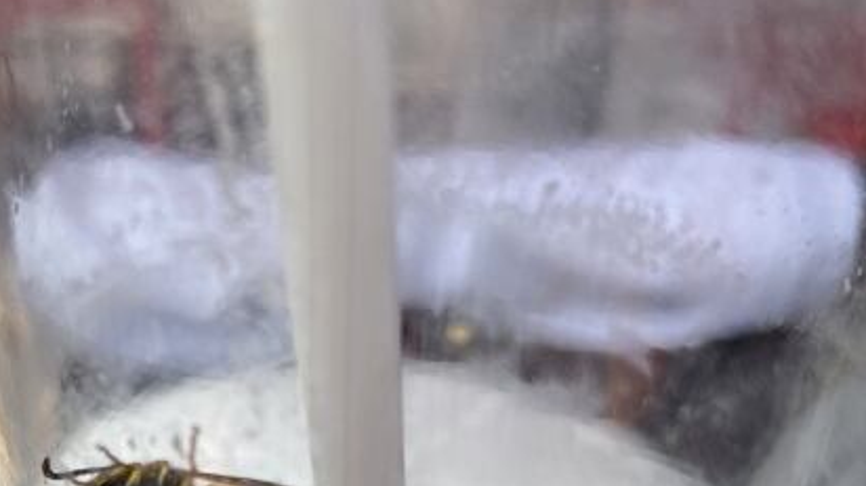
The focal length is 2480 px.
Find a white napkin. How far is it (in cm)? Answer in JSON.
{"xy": [457, 247], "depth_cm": 56.1}
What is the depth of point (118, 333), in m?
0.513
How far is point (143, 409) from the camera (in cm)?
51.5
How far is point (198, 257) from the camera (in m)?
0.545
